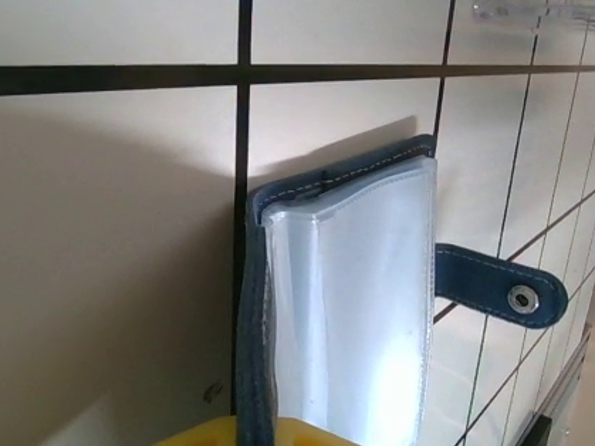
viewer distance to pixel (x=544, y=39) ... 278 millimetres
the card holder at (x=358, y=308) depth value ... 148 millimetres
